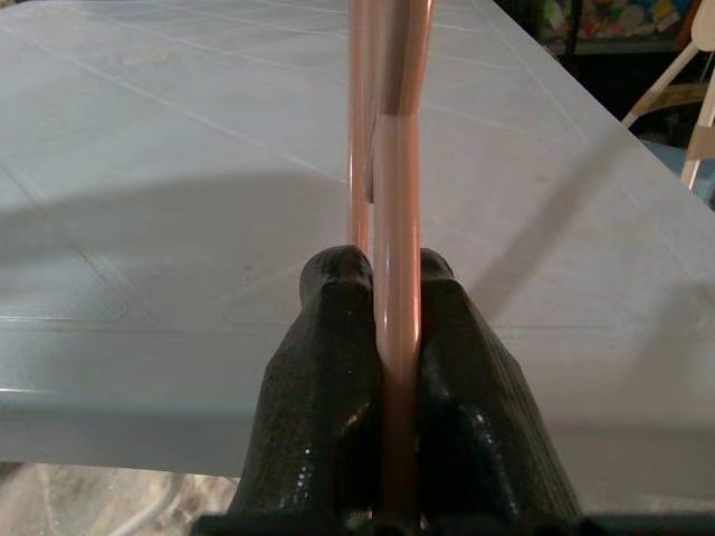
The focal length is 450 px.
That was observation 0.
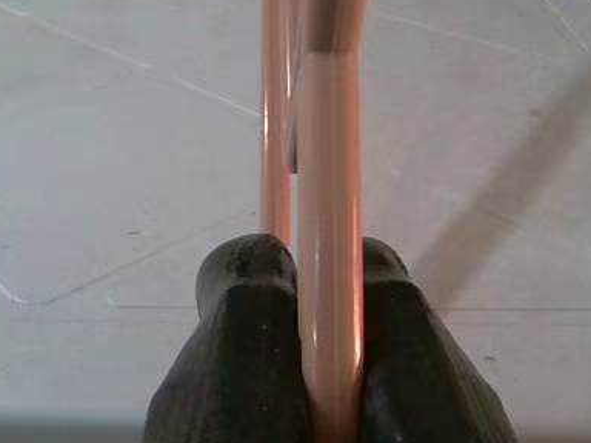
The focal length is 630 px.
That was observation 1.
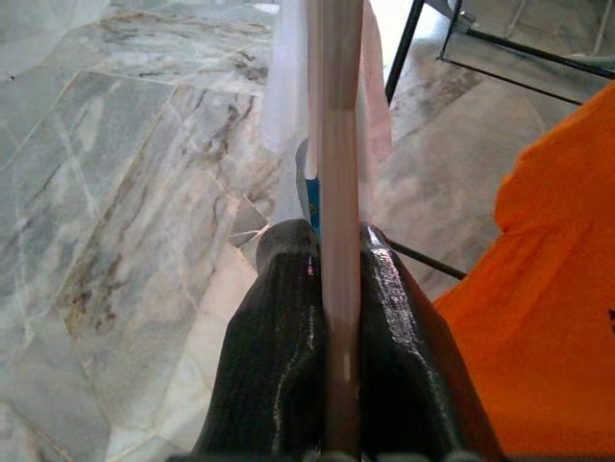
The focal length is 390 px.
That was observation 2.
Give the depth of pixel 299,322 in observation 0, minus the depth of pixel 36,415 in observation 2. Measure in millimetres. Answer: -674 millimeters.
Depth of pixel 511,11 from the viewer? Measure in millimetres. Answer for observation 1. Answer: 310 millimeters.
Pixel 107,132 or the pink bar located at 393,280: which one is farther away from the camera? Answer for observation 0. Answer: Pixel 107,132.
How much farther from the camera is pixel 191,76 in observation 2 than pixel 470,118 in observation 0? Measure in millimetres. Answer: 867 millimeters.
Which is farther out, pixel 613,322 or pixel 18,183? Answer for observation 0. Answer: Pixel 18,183.
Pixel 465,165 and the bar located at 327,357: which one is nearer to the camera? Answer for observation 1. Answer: The bar located at 327,357.
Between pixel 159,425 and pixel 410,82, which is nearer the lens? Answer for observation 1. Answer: Pixel 159,425.
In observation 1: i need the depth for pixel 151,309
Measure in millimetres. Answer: 151 millimeters.
